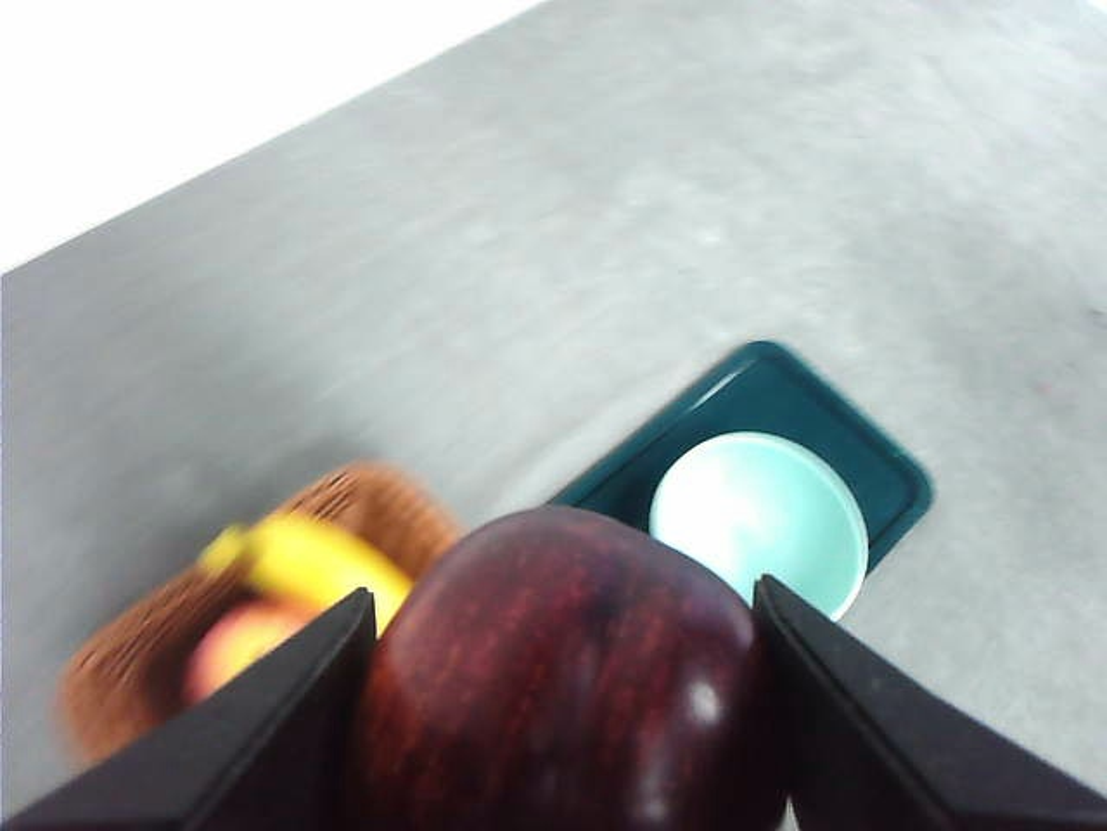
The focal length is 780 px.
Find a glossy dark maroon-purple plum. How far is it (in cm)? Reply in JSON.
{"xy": [571, 676], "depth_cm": 9.2}
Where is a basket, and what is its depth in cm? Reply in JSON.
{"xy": [121, 682], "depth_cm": 38.3}
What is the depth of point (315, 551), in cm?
38.9
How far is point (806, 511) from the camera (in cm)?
47.0
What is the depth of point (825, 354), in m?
0.575
